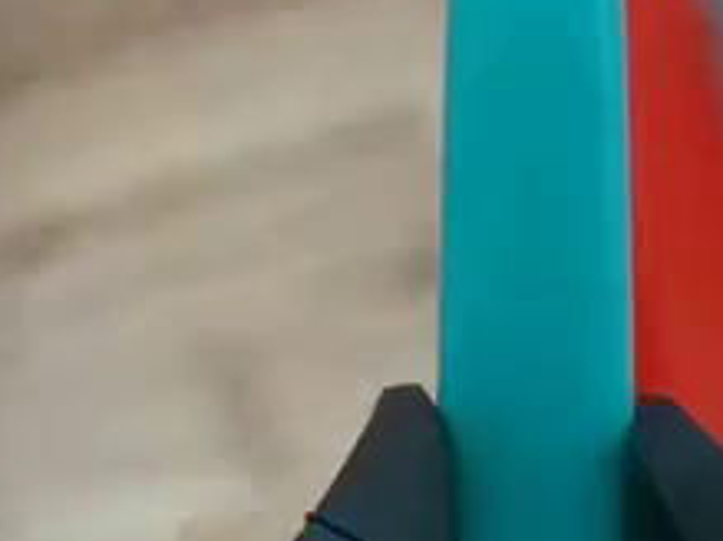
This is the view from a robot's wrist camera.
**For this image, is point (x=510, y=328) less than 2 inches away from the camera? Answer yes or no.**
no

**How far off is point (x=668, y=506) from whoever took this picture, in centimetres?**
7.9

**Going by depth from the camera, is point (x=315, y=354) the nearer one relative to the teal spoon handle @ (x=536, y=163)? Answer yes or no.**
no

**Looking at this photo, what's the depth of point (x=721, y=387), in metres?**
0.234

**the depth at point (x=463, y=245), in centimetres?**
9.7

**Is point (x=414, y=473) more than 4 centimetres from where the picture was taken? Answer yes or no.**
yes

